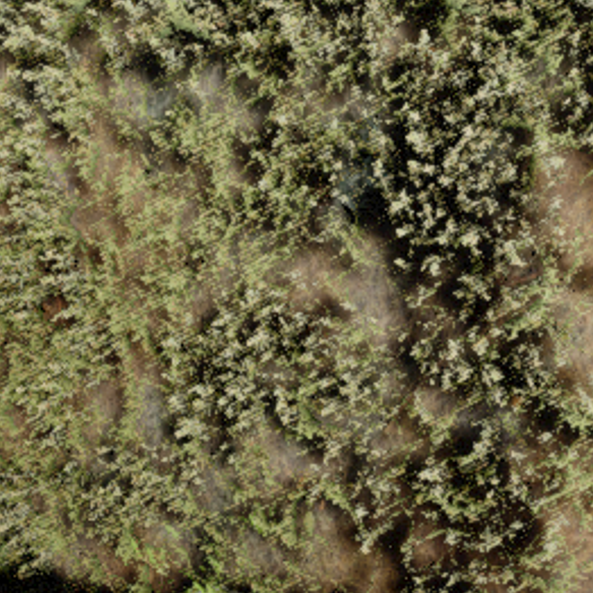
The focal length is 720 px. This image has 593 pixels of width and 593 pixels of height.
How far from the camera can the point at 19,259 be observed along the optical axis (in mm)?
2821

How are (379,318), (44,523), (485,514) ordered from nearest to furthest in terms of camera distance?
(485,514) → (379,318) → (44,523)

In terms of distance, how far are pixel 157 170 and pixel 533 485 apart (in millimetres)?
1607

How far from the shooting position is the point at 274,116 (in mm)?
2413

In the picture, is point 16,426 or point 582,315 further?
point 16,426

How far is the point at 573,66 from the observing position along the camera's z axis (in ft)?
7.96

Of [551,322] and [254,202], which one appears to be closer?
[551,322]

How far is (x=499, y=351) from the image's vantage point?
8.08 ft

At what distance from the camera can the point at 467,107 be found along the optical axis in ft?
8.14

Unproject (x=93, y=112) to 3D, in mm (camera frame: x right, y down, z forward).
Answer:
(-722, -628, 2622)

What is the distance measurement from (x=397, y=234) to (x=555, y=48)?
25.9 inches

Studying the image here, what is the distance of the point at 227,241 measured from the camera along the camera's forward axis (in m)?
2.58

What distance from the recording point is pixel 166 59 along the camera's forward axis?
2620 mm

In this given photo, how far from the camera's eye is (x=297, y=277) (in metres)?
2.59

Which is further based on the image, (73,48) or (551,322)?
(73,48)

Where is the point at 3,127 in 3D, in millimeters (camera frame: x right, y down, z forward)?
(-1114, -621, 2762)

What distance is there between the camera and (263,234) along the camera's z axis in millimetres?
2579

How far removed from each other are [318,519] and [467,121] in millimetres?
1391

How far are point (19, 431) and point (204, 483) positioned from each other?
2.63 ft

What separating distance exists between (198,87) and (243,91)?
0.20 meters

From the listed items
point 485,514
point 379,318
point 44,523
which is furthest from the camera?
point 44,523

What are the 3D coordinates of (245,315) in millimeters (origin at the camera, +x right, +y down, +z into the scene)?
(-189, 82, 2594)

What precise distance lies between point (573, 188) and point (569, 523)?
1.02m
